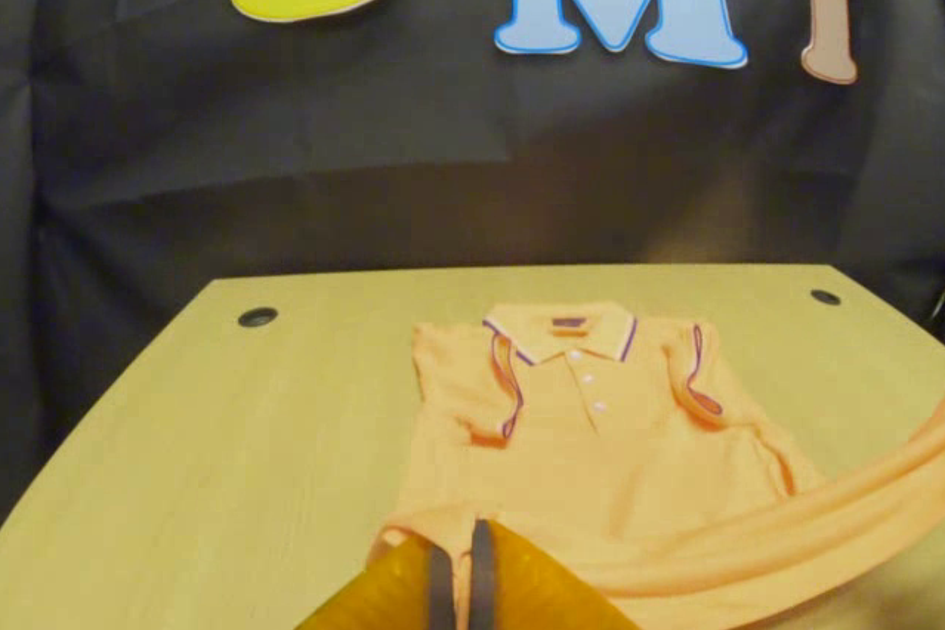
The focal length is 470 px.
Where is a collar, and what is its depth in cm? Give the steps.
Position in the image: (547, 327)
Opposite edges: (500, 334), (635, 331)
Size in pixels = √((635 − 500)² + (334 − 331)²) = 135 px
Real size ≈ 16.6 cm
Depth = focal length × real size ÷ size in pixels = 470 × 16.6 ÷ 135 = 57.8 cm
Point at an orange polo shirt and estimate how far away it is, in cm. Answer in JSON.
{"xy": [599, 441], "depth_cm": 39.0}
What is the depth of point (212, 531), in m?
0.297
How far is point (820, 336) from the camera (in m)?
0.525
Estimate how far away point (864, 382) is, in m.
0.421
